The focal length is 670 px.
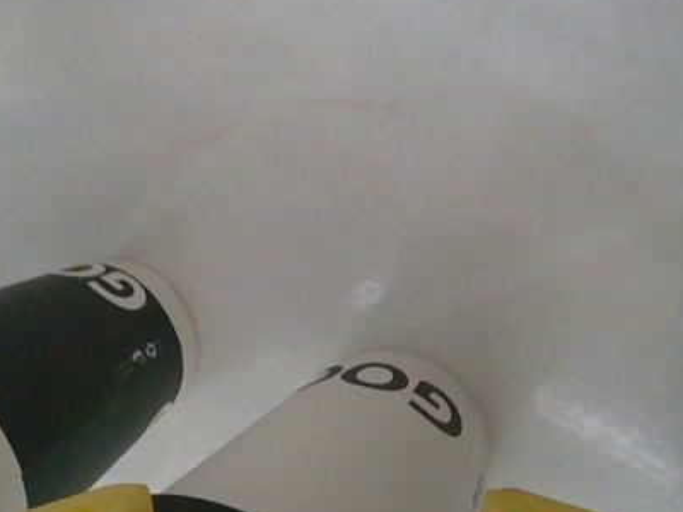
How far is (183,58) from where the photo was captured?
8.60 inches

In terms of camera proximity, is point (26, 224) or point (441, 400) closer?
point (441, 400)

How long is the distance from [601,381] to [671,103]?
78mm

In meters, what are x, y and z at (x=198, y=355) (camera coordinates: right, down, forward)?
(-0.055, 0.039, 0.256)

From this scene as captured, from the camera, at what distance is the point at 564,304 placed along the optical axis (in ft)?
0.631

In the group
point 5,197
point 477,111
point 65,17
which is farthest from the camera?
point 5,197

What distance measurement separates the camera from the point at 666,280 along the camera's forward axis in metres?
0.179

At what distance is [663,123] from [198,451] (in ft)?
0.677

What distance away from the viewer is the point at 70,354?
197 millimetres

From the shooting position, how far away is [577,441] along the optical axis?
0.665ft

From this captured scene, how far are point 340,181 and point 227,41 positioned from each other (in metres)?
0.057

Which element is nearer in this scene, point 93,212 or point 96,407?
point 96,407

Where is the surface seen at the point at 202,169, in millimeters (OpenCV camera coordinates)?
(-48, -29, 229)

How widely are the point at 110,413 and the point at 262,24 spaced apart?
12.8 centimetres

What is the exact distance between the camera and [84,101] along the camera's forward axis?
24.1 cm

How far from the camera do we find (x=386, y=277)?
213 mm

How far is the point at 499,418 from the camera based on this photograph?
0.211 meters

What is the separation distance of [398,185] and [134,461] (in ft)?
0.595

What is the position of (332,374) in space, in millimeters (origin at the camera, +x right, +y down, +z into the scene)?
(-3, 36, 205)

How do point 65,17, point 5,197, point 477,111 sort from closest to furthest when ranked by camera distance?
1. point 477,111
2. point 65,17
3. point 5,197

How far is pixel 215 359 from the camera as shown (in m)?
0.253

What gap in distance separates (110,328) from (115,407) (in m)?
0.026
